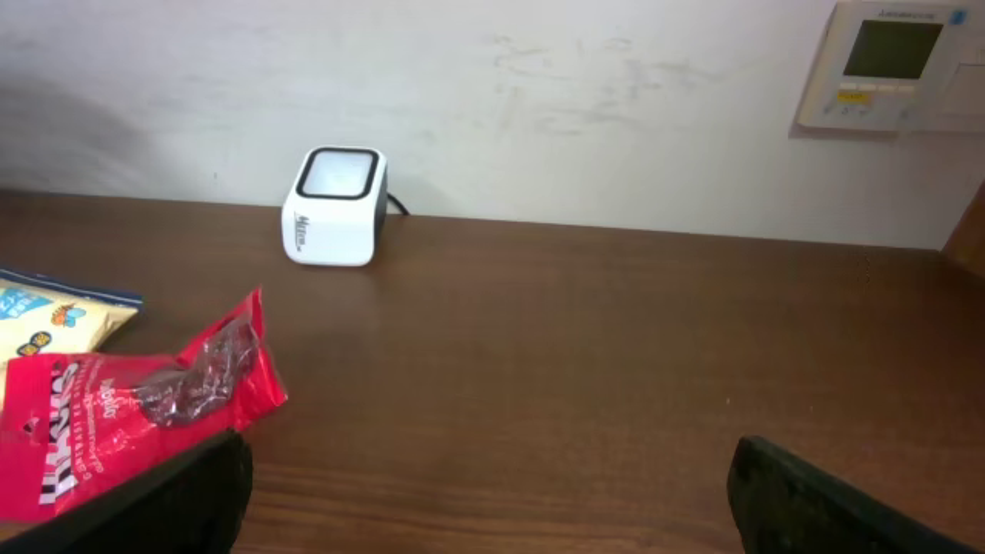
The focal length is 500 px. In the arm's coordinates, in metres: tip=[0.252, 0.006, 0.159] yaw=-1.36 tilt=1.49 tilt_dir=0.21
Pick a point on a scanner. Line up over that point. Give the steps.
Scanner: pixel (334, 206)
Where the gripper would land: below the picture
Offset right in the picture ≈ -0.145 m
Offset up in the picture ≈ 0.384 m
Picture right, in the arm's axes = (cos(yaw), sin(yaw)) = (cos(-1.36), sin(-1.36)) = (0.209, -0.978)
Picture up, in the arm's axes = (-sin(yaw), cos(yaw)) = (0.978, 0.209)
Move = offset right × picture right + offset up × picture up = -0.145 × (0.209, -0.978) + 0.384 × (0.978, 0.209) = (0.345, 0.222) m
New position = tip + move = (0.252, 0.006) + (0.345, 0.222) = (0.597, 0.228) m
Length of the move = √(0.345² + 0.222²) = 0.410 m
Lined up before the move (within 0.02 m)? 0.410 ≥ 0.02, so no
